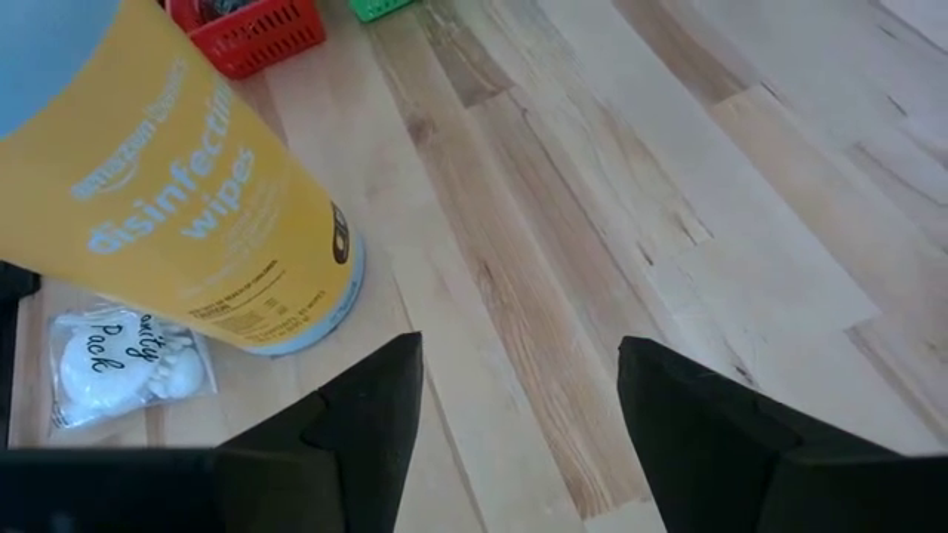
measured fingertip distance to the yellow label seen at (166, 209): 5.5 inches
